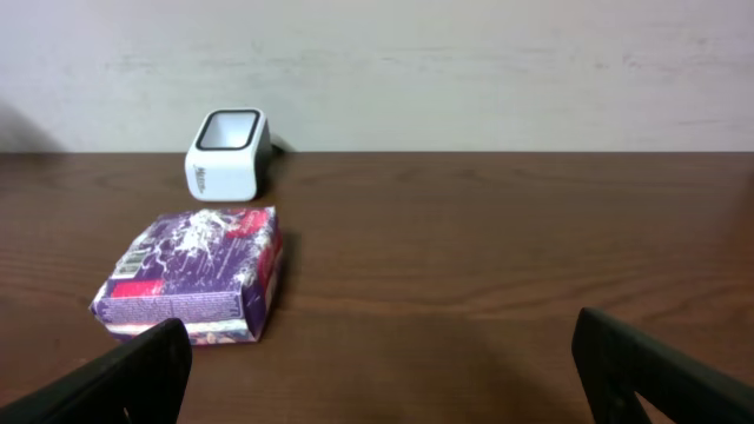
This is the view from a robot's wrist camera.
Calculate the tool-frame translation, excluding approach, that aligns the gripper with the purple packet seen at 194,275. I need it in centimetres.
left: 13.2 cm, then down: 8.8 cm

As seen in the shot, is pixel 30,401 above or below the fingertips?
below

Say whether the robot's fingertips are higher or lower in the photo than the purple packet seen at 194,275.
lower

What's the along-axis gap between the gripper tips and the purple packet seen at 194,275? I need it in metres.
0.161 m

